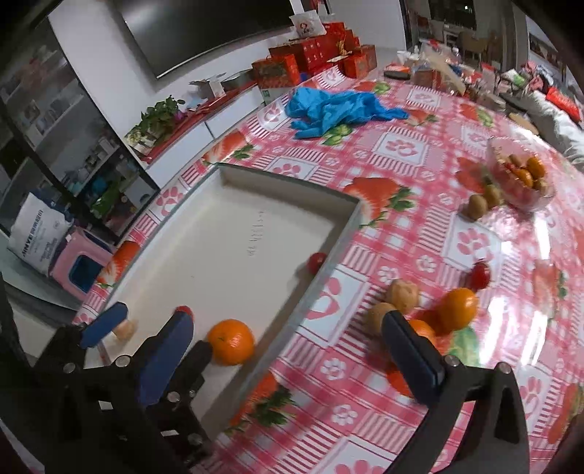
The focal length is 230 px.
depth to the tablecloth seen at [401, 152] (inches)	10.4
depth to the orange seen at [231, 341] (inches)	6.2
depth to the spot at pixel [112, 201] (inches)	44.1
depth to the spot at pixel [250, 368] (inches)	6.8
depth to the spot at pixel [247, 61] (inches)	62.5
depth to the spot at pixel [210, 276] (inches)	9.2
